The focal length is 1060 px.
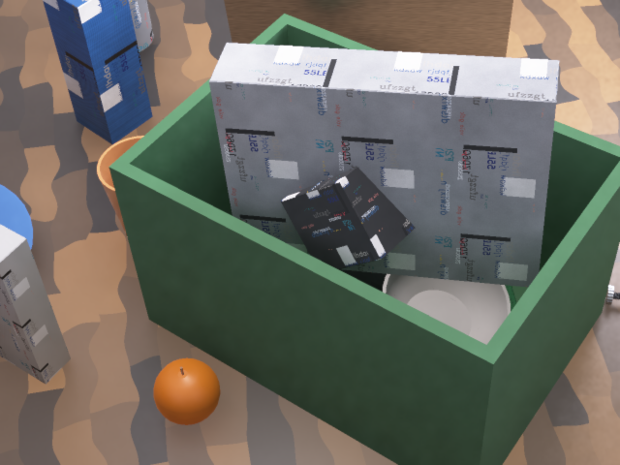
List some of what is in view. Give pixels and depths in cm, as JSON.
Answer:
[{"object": "box", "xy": [406, 139], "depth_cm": 82.5}]

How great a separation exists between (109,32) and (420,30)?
13.67 inches

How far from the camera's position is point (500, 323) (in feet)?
3.078

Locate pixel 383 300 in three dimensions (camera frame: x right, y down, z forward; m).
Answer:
(0.056, 0.052, 0.818)

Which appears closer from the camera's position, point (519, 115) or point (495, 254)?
point (519, 115)

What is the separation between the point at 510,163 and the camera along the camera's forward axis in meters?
0.820

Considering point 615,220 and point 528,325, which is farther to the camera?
point 615,220

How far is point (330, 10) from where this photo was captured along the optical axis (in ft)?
3.890

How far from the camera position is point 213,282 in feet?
3.132

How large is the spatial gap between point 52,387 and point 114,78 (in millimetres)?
373

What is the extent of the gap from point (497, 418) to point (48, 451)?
422mm

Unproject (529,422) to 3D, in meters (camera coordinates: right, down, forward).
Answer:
(0.204, 0.177, 0.991)

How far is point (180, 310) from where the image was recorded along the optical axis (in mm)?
1035

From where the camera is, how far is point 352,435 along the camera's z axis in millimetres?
987

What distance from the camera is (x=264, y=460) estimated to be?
0.979 metres

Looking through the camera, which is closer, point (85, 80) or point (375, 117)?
point (375, 117)

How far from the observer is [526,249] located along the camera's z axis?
880mm

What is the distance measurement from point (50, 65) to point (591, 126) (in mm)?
687
